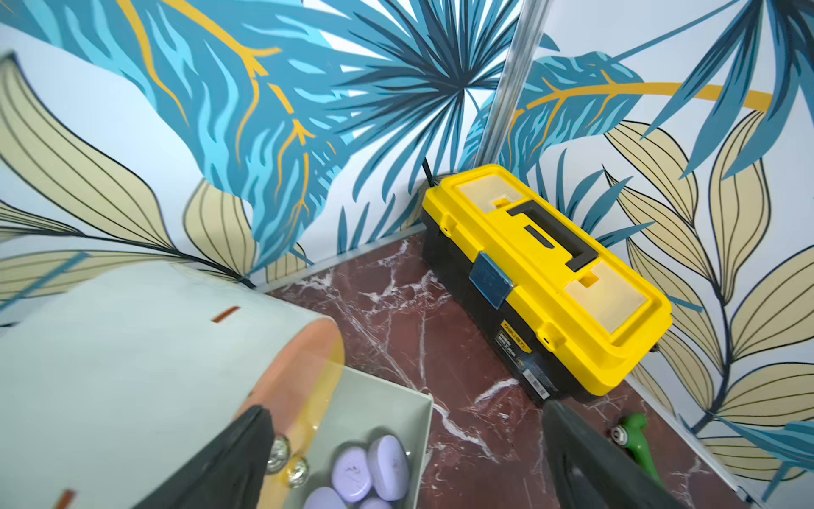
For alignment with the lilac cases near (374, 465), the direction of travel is left.
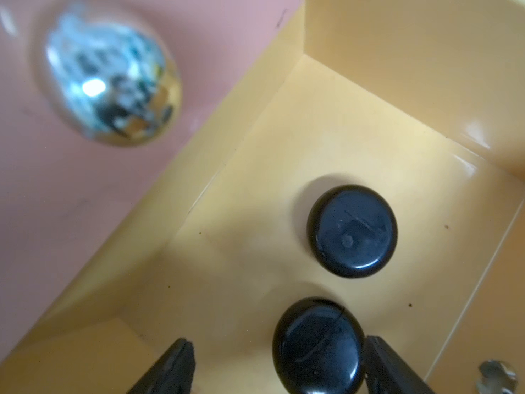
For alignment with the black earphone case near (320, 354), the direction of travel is right.
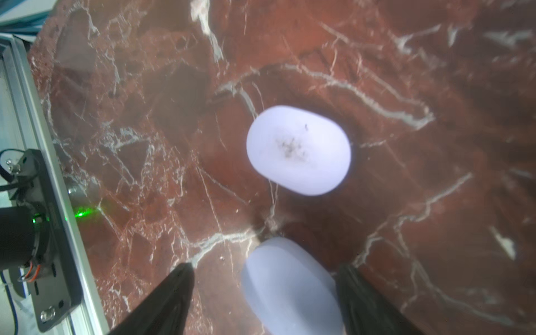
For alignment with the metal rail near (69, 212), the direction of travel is left.
